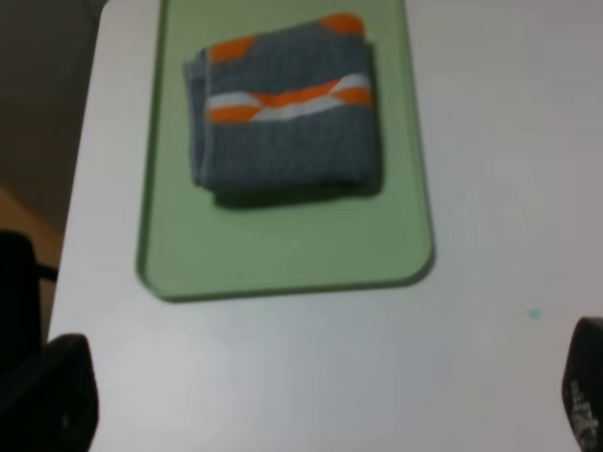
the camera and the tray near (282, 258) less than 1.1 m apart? yes
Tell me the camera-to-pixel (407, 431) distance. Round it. 0.44 m
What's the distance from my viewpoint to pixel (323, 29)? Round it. 0.54 m
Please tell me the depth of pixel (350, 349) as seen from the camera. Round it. 0.47 m
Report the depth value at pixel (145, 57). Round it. 0.62 m
